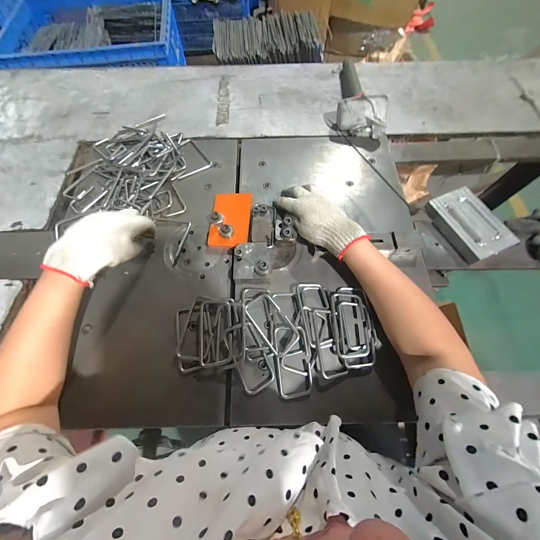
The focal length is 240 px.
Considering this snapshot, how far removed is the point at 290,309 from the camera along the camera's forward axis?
414 mm

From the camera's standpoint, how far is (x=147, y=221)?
41.0cm

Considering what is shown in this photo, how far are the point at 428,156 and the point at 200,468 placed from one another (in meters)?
0.814

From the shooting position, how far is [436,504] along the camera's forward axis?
0.206 metres

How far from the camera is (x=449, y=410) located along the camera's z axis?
262 mm

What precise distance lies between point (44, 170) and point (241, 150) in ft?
1.486

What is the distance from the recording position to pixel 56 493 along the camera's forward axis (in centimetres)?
19.5

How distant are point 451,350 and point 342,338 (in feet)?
0.466

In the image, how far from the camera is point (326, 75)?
2.270ft

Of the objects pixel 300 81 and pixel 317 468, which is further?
pixel 300 81

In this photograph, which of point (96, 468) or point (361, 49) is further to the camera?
point (361, 49)

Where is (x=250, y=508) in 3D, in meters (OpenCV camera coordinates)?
(-0.016, 0.197, 0.196)

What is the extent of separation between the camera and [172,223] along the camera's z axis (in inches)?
19.09

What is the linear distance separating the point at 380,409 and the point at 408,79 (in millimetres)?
872

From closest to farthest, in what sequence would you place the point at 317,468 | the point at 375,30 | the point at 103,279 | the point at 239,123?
the point at 317,468 < the point at 103,279 < the point at 239,123 < the point at 375,30

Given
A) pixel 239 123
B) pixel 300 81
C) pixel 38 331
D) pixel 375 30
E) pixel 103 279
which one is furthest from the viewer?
pixel 375 30

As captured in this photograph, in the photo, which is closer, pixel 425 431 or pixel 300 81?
pixel 425 431

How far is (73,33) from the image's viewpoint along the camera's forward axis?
4.719 ft

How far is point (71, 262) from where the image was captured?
12.36 inches

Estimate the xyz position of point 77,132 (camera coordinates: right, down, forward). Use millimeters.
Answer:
(-485, -347, 600)

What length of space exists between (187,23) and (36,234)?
2310 millimetres

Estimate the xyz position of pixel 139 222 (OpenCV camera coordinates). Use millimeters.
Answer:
(-215, -78, 392)

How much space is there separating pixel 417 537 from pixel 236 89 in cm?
88.9
